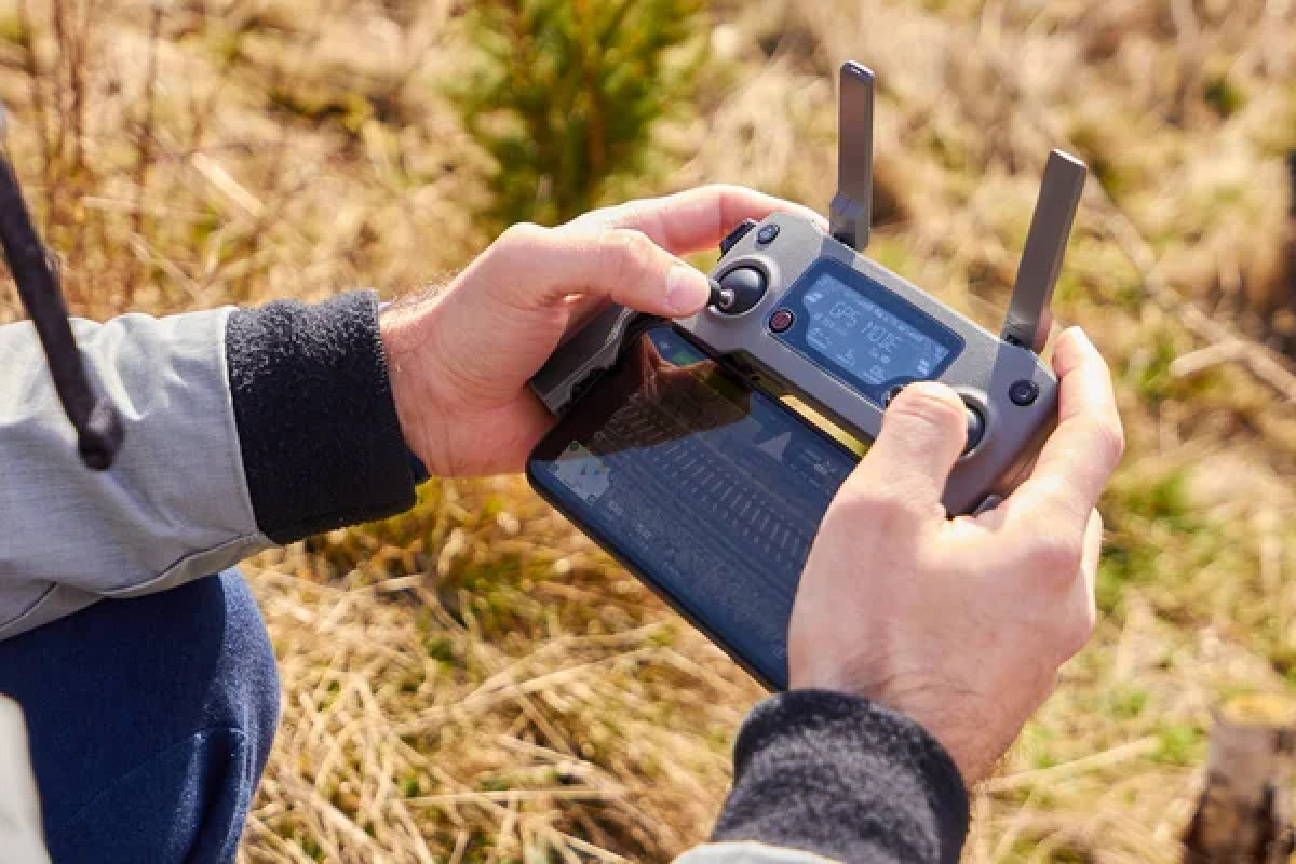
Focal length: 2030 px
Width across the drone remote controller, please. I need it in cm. 12.8
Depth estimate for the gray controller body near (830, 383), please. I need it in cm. 70.6
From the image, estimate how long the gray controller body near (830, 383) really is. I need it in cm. 16.1
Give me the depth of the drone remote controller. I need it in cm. 71.5
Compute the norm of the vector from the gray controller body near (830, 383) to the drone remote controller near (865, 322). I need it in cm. 2.7
